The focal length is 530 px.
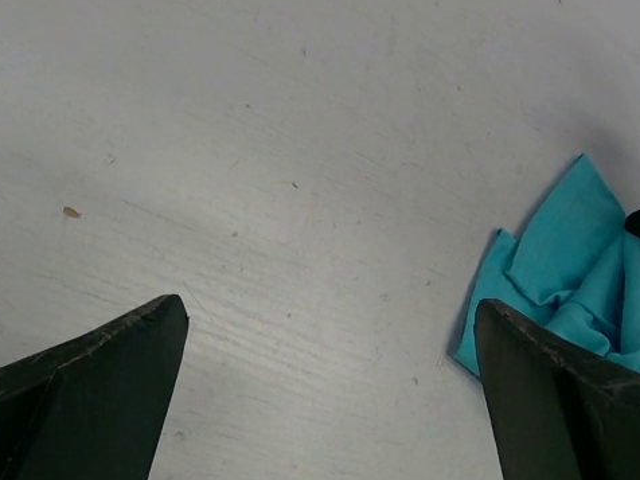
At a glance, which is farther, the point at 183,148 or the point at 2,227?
the point at 183,148

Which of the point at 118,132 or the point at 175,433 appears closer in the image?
the point at 175,433

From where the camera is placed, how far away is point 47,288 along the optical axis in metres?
0.217

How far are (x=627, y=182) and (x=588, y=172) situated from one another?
5.9cm

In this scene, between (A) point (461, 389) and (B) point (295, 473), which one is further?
(A) point (461, 389)

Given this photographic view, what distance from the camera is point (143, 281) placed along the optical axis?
23.3 centimetres

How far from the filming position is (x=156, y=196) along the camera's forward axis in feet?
0.805

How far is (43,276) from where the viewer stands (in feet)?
0.714

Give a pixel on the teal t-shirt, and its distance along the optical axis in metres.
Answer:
(598, 278), 0.334 metres

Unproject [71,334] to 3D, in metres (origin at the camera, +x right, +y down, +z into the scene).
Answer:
(-0.100, 0.038, 0.217)

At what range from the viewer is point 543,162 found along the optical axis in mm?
370

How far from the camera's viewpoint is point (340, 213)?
0.286 meters

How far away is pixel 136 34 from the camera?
10.23 inches

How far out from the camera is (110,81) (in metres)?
0.249

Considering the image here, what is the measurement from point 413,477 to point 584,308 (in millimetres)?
152

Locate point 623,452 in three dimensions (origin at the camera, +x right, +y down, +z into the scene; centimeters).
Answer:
(4.0, 2.8, 6.6)

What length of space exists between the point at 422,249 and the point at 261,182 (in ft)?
0.334

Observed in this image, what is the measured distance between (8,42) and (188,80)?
77 mm
